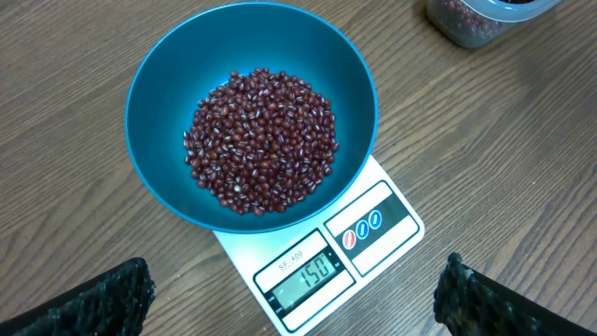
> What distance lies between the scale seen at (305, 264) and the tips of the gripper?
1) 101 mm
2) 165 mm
2
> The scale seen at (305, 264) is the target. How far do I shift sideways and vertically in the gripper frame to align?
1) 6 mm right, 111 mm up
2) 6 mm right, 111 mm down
2
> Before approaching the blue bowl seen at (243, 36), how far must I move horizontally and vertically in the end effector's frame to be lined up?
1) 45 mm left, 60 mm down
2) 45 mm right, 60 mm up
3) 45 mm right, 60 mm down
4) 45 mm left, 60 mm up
4
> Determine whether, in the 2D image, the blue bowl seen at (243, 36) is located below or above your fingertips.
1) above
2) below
1
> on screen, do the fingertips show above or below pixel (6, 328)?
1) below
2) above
2
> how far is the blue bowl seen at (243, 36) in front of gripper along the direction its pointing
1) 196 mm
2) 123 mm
1
